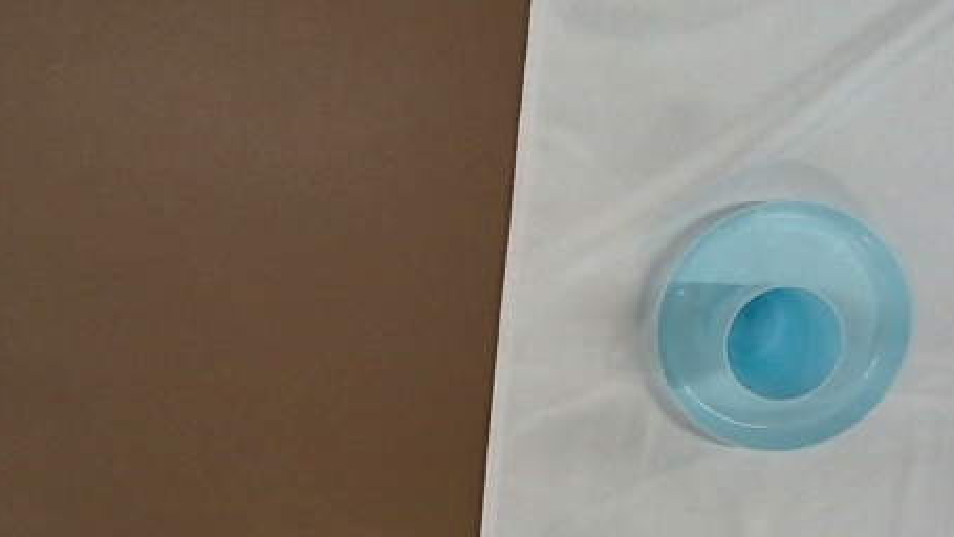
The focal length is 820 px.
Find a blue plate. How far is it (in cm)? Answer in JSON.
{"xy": [787, 303], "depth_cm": 58.4}
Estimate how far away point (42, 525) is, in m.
0.647
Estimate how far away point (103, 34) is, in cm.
57.7
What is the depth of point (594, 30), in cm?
56.7
